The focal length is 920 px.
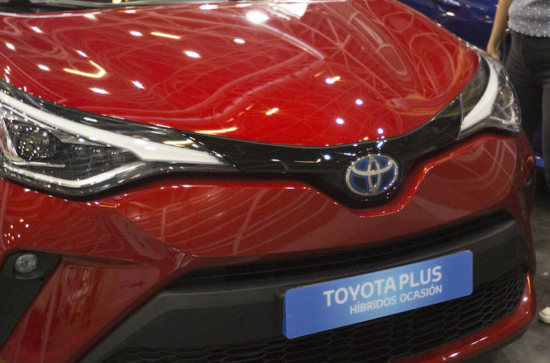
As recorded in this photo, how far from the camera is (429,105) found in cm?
188

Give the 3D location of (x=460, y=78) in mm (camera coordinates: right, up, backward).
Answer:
(412, 229, -2025)

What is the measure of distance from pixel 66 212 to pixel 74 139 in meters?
0.14

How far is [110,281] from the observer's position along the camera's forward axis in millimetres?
1609

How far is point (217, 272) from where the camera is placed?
165 centimetres

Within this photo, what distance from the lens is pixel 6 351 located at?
5.56ft

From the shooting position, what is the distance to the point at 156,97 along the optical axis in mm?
1748

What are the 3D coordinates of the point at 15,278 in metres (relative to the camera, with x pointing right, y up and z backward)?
(-0.45, -0.17, -1.64)

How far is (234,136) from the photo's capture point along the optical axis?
1.68m

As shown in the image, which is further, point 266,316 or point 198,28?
point 198,28

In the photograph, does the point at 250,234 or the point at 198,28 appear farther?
the point at 198,28

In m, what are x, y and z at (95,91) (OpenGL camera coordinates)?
(-0.34, 0.17, -1.75)

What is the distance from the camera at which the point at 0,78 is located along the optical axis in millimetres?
1788

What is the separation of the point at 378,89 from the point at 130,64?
505 millimetres

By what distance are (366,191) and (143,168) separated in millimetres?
415

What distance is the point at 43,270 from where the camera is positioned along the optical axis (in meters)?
1.63

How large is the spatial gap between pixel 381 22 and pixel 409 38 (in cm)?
11

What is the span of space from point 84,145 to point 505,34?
1836mm

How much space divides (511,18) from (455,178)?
101 cm

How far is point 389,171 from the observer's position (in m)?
1.74

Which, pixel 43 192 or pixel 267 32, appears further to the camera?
pixel 267 32
